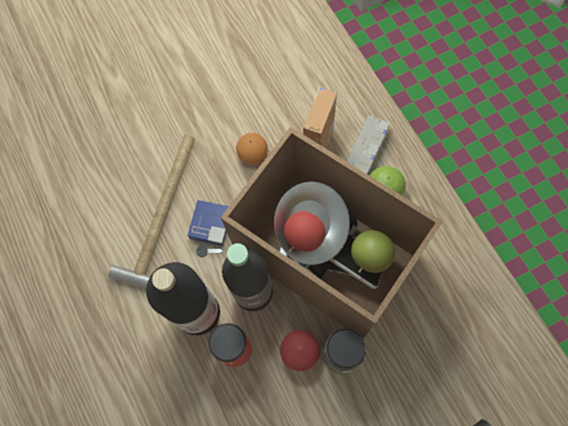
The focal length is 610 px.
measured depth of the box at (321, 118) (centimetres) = 111.8
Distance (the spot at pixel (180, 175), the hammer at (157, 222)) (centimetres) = 11.1
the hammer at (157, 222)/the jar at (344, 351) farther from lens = hammer
